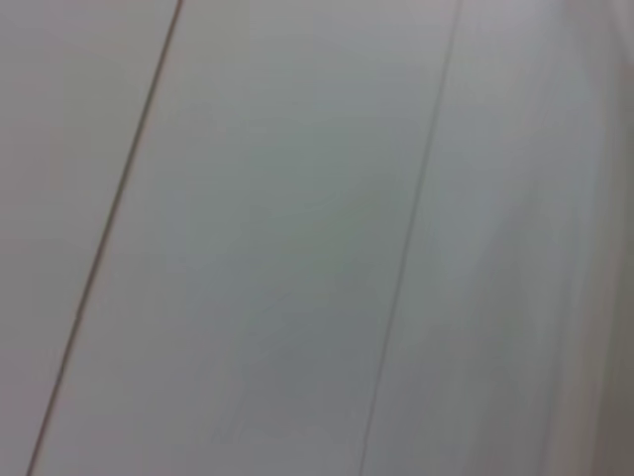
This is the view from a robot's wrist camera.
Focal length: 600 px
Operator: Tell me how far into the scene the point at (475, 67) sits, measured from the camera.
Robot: 0.797 metres, roughly.
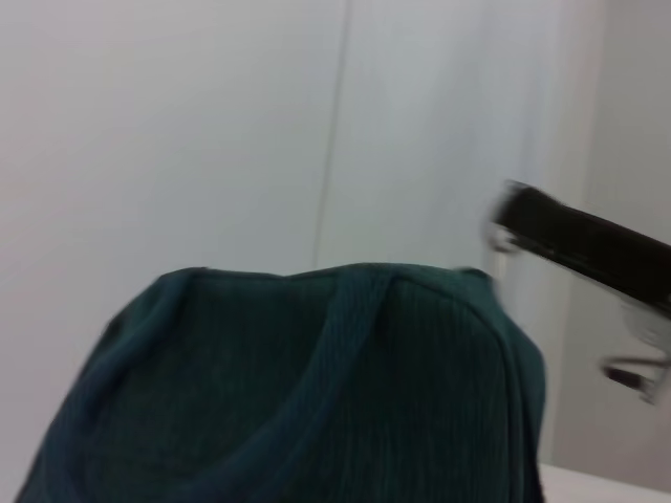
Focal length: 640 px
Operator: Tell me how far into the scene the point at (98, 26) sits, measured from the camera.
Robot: 0.449 metres, roughly.
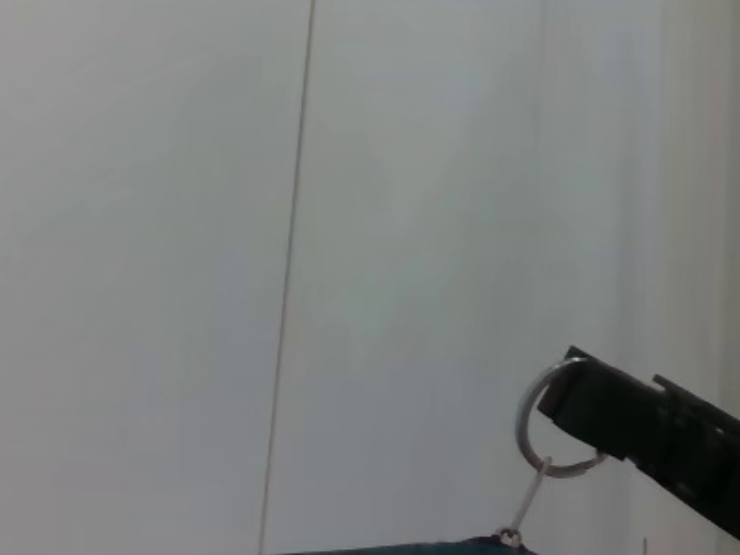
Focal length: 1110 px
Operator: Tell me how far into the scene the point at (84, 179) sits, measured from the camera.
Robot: 0.518 metres, roughly.
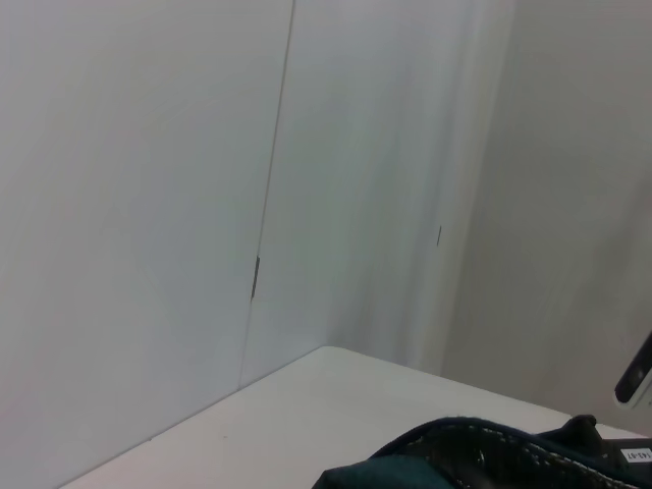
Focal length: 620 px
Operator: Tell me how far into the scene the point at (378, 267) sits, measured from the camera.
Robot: 0.988 metres, roughly.
